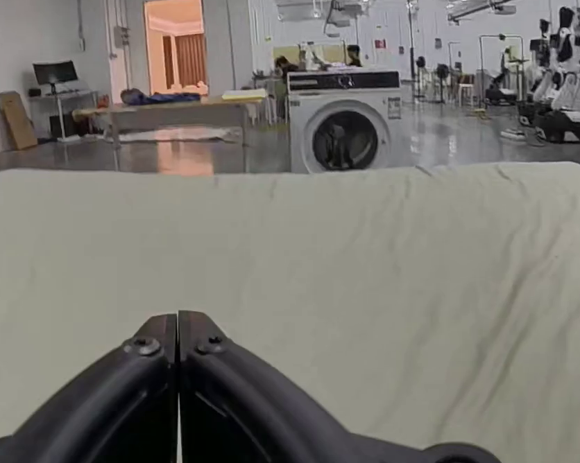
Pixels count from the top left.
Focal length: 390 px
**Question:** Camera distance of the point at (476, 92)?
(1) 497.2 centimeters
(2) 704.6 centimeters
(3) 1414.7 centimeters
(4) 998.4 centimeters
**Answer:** (2) 704.6 centimeters

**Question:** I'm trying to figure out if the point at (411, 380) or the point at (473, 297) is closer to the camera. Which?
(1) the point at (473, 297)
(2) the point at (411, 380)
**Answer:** (2) the point at (411, 380)

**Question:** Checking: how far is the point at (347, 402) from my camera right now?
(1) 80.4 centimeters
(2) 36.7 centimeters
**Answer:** (2) 36.7 centimeters

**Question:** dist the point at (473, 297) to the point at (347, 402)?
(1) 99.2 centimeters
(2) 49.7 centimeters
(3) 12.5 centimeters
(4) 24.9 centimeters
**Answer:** (4) 24.9 centimeters

